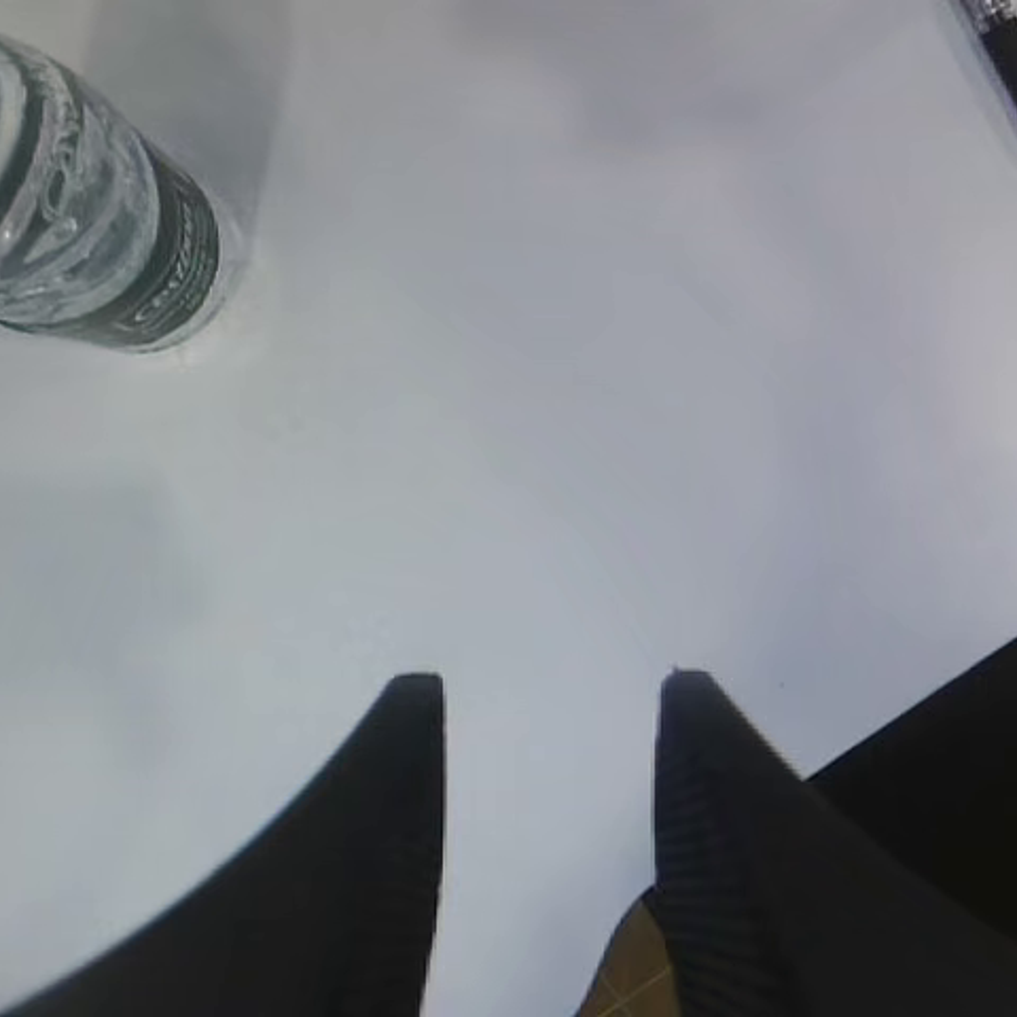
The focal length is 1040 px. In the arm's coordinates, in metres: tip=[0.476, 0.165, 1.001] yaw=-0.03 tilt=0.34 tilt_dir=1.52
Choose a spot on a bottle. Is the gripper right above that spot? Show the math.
Bottle: at (5, 185)
Where the gripper would land: (535, 550)
Error right in the picture: about -0.109 m
Error up in the picture: about 0.087 m
Picture right, in the arm's axes = (cos(yaw), sin(yaw)) = (cos(-0.03), sin(-0.03)) = (1.000, -0.030)
Picture up, in the arm's axes = (-sin(yaw), cos(yaw)) = (0.030, 1.000)
Move = error right * picture right + error up * picture up = -0.109 * (1.000, -0.030) + 0.087 * (0.030, 1.000) = (-0.106, 0.090) m
Target = tip + move = (0.476, 0.165) + (-0.106, 0.090) = (0.370, 0.255) m
Distance to move = sqrt((-0.106)^2 + 0.090^2) = 0.139 m
Lined up (within 0.02 m)? 0.139 >= 0.02, so no
